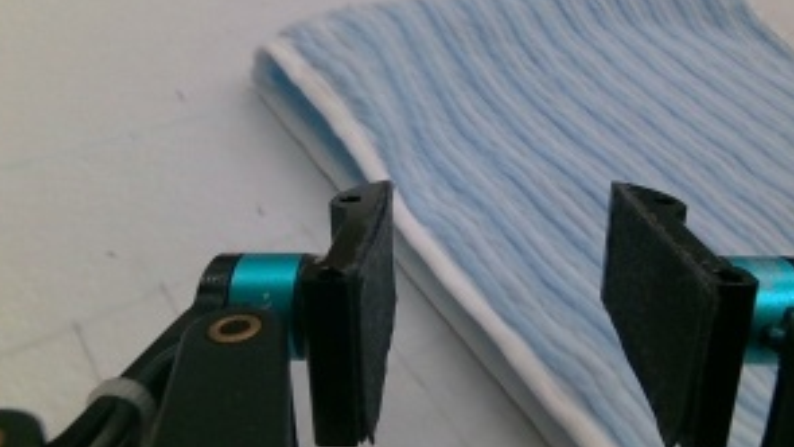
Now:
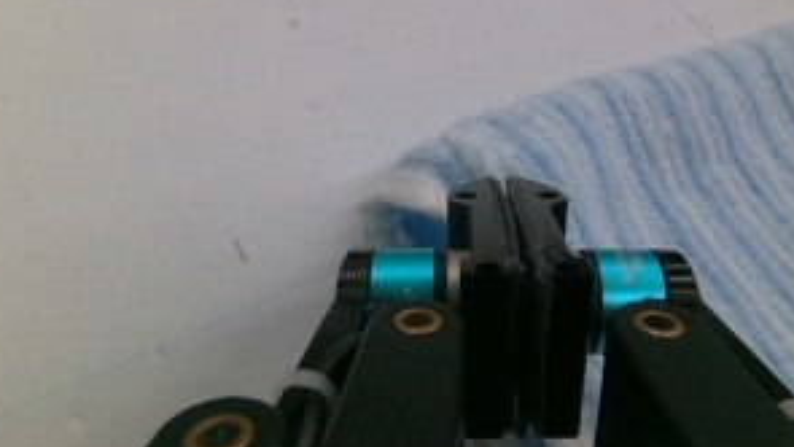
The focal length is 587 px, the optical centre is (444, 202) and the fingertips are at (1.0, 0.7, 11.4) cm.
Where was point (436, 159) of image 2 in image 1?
[301, 37]
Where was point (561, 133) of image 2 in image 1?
[387, 26]
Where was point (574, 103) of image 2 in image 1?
[398, 9]
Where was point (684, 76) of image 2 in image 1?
out of view
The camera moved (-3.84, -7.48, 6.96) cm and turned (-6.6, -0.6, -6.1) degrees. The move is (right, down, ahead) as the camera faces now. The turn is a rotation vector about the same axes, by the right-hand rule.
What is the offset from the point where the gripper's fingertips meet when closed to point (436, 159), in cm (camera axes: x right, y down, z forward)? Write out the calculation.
In image 1: (301, 37)
Lens distortion: small
Without the rotation = (301, 37) rotated by (6.6, 0.6, 6.1) degrees = (324, -53)
Shift in y = -53 - 159 = -212 px
Pixels from centre = -53 - 202 = -255 px
Depth = (focal length * move down - pixels from centre * move ahead) / shift = (587 * (-7.48) - (-255) * 6.96) / (-212) = (-4390.76 - (-1774.8)) / (-212) = -2615.96 / (-212) = 12.3 cm
Right of the camera = (x - centre x) * depth / focal length = (436 - 444) * 12.3 / 587 = -0.2 cm
Down from the camera = (y - centre y) * depth / focal length = (159 - 202) * 12.3 / 587 = -0.9 cm
From the fingertips = (right, down, depth) - fingertips = (-0.2, -0.9, 12.3) - (1.0, 0.7, 11.4) = (-1.2, -1.6, 0.9) cm
Between the fingers? maybe
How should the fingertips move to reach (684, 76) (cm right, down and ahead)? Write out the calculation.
In image 1: out of view, so can't triangulate
Depth ≈ 17.1 cm
Right of the camera = (x - centre x) * depth / focal length = (684 - 444) * 17.1 / 587 = 7.0 cm
Down from the camera = (y - centre y) * depth / focal length = (76 - 202) * 17.1 / 587 = -3.7 cm
From the fingertips = (right, down, depth) - fingertips = (7.0, -3.7, 17.1) - (1.0, 0.7, 11.4) = (6.0, -4.4, 5.7) cm
Between the fingers? no
